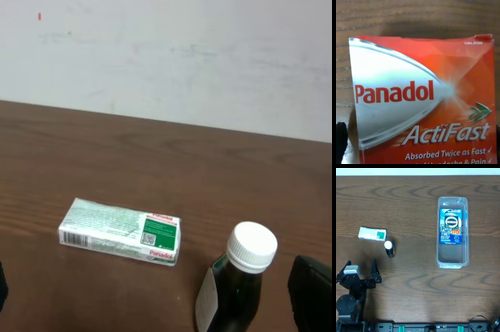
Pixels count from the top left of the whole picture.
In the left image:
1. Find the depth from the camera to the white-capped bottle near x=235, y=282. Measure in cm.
about 21.1 centimetres
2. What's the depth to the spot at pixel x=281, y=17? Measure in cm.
about 52.9 centimetres
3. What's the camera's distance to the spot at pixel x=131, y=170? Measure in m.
about 0.451 metres
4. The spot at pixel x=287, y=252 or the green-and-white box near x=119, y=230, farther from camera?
the spot at pixel x=287, y=252
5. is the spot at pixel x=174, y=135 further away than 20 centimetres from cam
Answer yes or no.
yes
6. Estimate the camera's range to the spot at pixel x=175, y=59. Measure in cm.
about 56.1 centimetres
